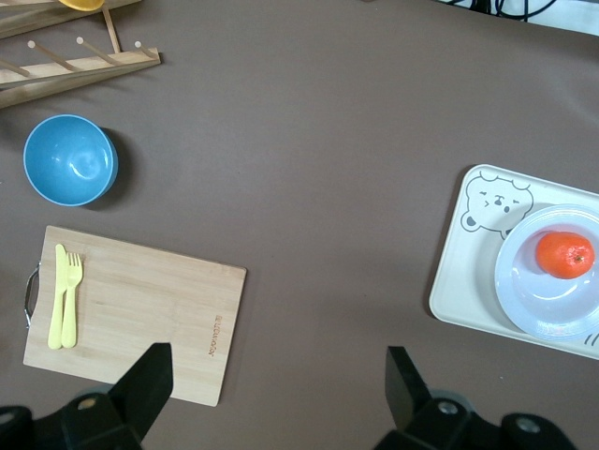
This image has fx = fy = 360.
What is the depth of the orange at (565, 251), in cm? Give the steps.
Physical size ~ 7.3 cm
Opposite edges: (565, 232), (565, 278)
Size in the image = 278 - 232 = 46 px
Distance = focal length * physical size / size in the image = 360 * 7.3 / 46 = 57.1 cm
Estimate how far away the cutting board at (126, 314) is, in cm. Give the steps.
Physical size ~ 32.6 cm
Opposite edges: (37, 295), (231, 338)
Size in the image = sqrt((231 - 37)**2 + (338 - 295)**2) = 199 px
Distance = focal length * physical size / size in the image = 360 * 32.6 / 199 = 59.0 cm
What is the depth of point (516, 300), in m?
0.603
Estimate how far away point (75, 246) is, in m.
0.585
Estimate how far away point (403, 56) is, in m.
0.582
